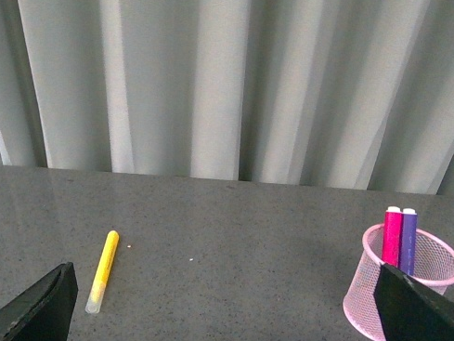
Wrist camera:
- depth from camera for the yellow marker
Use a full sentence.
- From the look of it, the yellow marker is 41.8 centimeters from the camera.
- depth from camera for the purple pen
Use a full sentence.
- From the look of it, the purple pen is 36.0 centimeters from the camera.
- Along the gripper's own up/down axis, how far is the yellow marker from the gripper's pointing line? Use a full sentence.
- Measured in the wrist cam image, the yellow marker's vertical distance from the end effector's aim line is 23.2 centimeters down.
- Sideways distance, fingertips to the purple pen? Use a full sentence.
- The TCP must translate sideways to align with the purple pen, by 20.9 centimeters to the right.
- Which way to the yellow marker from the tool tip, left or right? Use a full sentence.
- To center on the yellow marker, the arm must translate left.
